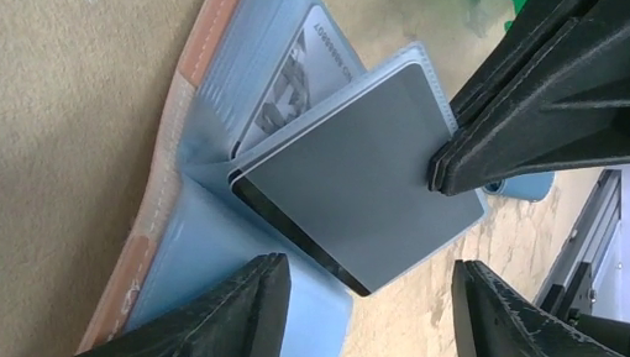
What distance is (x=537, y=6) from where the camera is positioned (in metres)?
0.15

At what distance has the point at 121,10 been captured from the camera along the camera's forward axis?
0.463 feet

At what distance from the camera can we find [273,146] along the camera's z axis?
131mm

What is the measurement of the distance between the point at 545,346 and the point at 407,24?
0.19 m

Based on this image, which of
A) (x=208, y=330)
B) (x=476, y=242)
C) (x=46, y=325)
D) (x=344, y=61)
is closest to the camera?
(x=208, y=330)

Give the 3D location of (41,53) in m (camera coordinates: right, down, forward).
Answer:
(-0.060, -0.028, 0.129)

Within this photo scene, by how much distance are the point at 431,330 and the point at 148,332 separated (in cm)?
22.0

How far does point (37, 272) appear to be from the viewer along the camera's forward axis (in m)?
0.13

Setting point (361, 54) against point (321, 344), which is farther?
point (361, 54)

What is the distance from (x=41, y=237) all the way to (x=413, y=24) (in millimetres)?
181

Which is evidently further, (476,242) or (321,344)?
(476,242)

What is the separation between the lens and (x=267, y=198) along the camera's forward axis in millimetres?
139

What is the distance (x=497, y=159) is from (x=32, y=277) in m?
0.12

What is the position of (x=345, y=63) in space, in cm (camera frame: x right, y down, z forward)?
(1.0, -3.5, 16.2)

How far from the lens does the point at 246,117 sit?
0.14 m

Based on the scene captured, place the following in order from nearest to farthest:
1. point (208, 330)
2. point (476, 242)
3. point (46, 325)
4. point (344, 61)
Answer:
1. point (208, 330)
2. point (46, 325)
3. point (344, 61)
4. point (476, 242)

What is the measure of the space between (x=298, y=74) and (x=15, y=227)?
0.08 m

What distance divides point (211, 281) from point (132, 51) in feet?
0.20

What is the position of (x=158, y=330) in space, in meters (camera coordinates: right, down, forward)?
(-0.026, 0.026, 0.095)

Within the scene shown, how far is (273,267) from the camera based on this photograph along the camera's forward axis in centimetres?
13.4

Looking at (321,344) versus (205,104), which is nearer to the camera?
(205,104)

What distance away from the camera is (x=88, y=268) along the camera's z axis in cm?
14.0

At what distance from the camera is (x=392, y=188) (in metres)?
0.15
